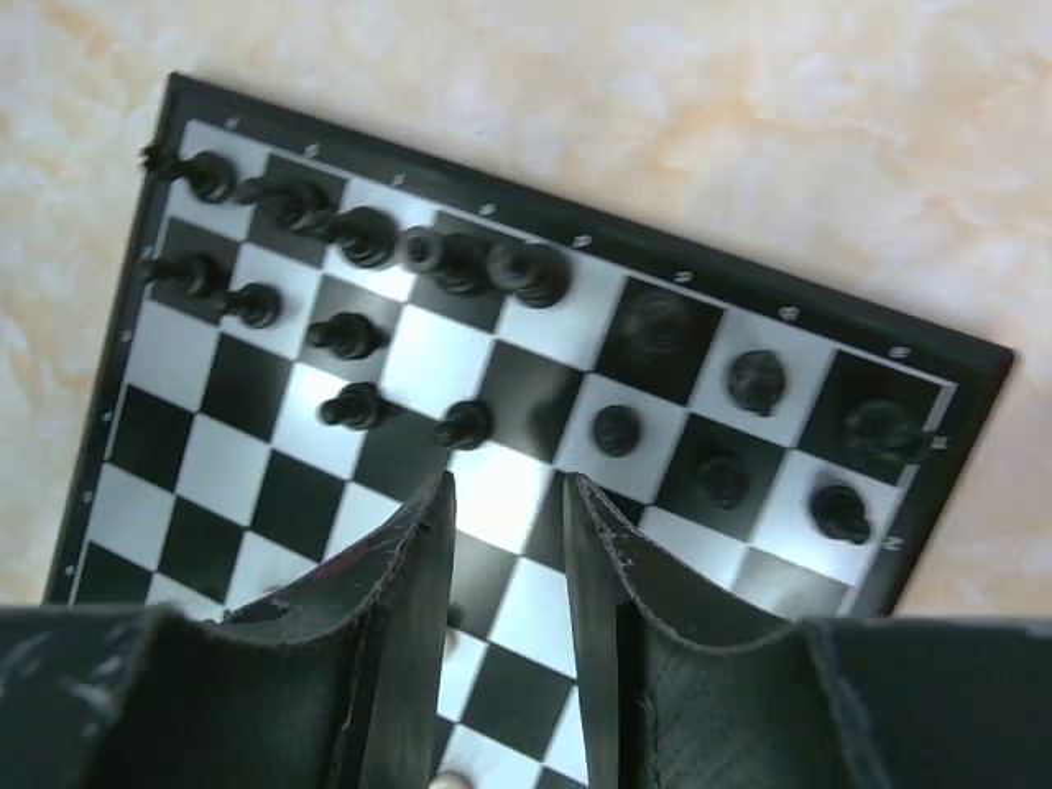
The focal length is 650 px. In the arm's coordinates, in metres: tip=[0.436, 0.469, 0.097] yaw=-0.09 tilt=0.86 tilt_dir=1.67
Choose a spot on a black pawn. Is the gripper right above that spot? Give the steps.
Black pawn: at (615, 426)
Spot straight below the gripper: (548, 458)
Gap right in the picture ≈ 0.022 m
Gap up in the picture ≈ 0.012 m
Picture right, in the arm's axes = (cos(yaw), sin(yaw)) = (cos(-0.09), sin(-0.09)) = (0.996, -0.090)
Picture up, in the arm's axes = (-sin(yaw), cos(yaw)) = (0.090, 0.996)
Move = gap right × picture right + gap up × picture up = 0.022 × (0.996, -0.090) + 0.012 × (0.090, 0.996) = (0.023, 0.010) m
New position = tip + move = (0.436, 0.469) + (0.023, 0.010) = (0.459, 0.479) m
Distance to move = √(0.023² + 0.010²) = 0.025 m
Lined up (within 0.02 m)? 0.025 ≥ 0.02, so no
